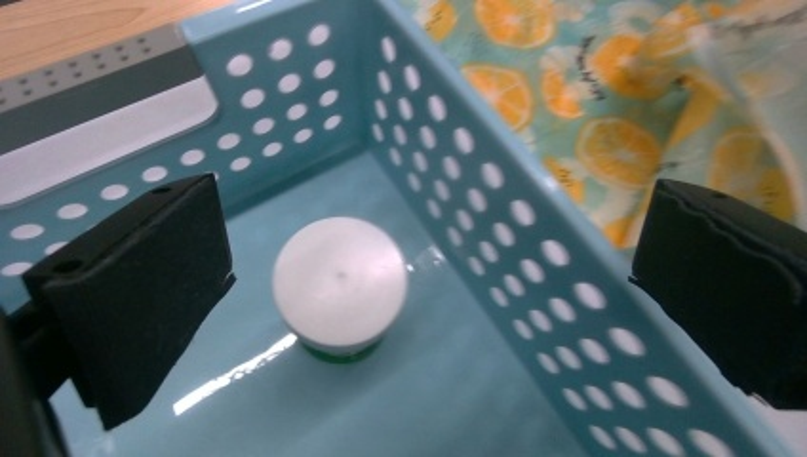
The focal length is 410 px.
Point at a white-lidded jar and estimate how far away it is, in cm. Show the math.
Pixel: (339, 282)
Opposite edges: (293, 329), (388, 235)
Apparent span = sqrt((388 - 293)^2 + (329 - 235)^2) = 134 px
Physical span ≈ 4.0 cm
Distance from the camera = focal length * physical span / apparent span = 410 * 4.0 / 134 = 12.2 cm
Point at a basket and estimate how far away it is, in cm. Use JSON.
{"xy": [495, 219], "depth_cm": 13.9}
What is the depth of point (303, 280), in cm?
12.4
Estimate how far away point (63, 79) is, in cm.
11.5
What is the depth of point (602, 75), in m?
0.242
